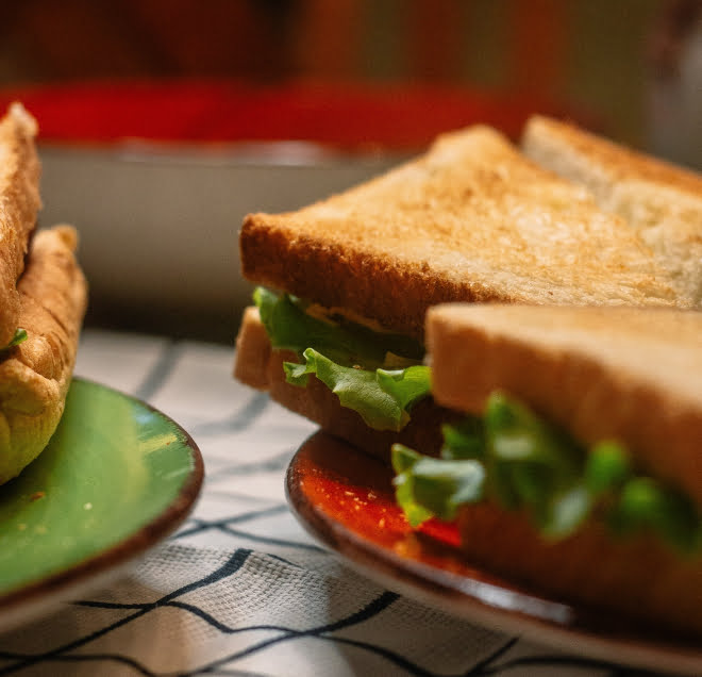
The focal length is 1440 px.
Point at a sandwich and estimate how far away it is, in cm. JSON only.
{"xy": [419, 266], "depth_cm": 32.5}
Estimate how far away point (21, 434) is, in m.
0.29
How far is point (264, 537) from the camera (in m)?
0.34
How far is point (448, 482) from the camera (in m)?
0.26
